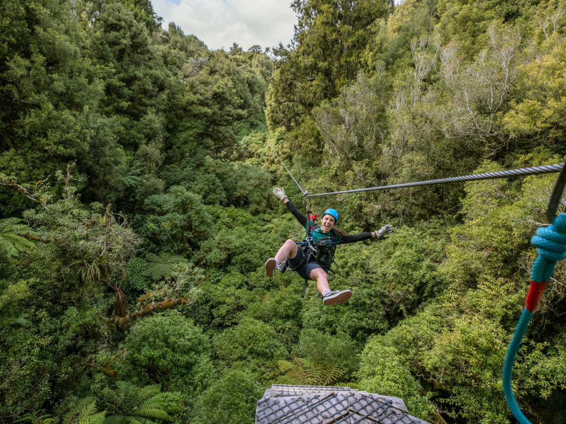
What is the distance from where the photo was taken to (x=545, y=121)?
25.9 ft

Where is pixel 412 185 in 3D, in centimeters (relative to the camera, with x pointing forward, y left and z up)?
(244, -100, 21)

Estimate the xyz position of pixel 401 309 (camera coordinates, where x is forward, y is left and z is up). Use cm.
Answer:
(795, -299, -250)

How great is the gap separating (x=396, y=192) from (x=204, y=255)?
839 centimetres

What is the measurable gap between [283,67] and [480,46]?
987cm

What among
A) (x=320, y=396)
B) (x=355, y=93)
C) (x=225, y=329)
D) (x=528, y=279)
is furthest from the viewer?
(x=355, y=93)

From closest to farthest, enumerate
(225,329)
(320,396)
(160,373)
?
(320,396) < (160,373) < (225,329)

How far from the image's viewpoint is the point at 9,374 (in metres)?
4.96

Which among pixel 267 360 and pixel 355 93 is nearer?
pixel 267 360

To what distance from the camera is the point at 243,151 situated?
905 inches

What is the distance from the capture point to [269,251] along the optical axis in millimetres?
13454

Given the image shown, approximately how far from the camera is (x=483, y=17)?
1671 centimetres

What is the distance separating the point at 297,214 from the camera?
545 cm

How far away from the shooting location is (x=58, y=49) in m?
9.48

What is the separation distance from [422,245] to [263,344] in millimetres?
5290

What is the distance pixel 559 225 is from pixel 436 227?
9.40 meters

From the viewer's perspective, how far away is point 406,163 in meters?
10.7

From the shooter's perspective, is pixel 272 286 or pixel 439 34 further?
pixel 439 34

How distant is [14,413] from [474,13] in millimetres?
23703

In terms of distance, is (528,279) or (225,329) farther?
(225,329)

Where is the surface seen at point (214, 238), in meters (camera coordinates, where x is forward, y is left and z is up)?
(14.00, 3.34, -1.25)

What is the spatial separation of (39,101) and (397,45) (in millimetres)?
19344

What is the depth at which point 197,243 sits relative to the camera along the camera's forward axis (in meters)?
13.9
